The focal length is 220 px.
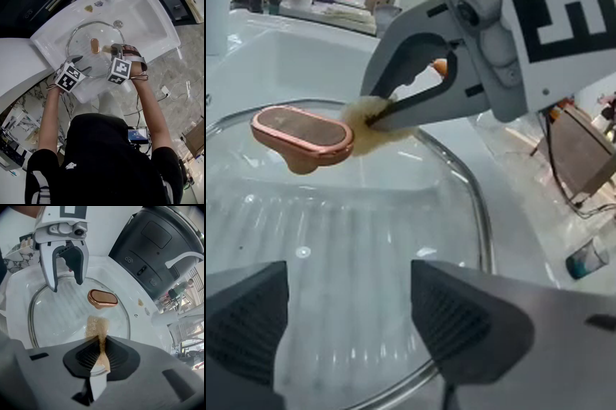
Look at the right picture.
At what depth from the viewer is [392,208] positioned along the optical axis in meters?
0.203

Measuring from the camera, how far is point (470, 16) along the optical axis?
104mm

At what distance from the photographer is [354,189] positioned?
202mm

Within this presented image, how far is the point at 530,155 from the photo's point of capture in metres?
2.555

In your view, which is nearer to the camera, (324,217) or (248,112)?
(324,217)

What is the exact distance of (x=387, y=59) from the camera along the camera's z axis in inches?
5.84

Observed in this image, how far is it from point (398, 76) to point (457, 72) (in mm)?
59

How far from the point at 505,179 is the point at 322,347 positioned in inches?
9.56

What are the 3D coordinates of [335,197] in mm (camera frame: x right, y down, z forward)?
(-68, -6, 190)

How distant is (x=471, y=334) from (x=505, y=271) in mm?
126

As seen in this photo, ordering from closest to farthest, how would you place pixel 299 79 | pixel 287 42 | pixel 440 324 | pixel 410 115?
pixel 440 324 < pixel 410 115 < pixel 287 42 < pixel 299 79

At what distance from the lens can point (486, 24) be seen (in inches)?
4.20

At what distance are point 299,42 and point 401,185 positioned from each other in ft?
1.386

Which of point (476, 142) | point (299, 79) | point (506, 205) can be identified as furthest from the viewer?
point (299, 79)

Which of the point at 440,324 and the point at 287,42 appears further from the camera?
the point at 287,42

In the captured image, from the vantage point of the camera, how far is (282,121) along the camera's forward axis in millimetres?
111

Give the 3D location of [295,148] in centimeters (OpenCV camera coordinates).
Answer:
(-6.4, -3.0, 10.5)

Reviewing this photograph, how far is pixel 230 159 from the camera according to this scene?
0.164 meters

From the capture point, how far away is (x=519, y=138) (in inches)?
108.30

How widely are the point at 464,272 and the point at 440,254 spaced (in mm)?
99

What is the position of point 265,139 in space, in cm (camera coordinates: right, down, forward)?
(-8.7, -3.7, 10.5)

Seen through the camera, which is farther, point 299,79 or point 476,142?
point 299,79

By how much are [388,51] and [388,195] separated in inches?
5.18
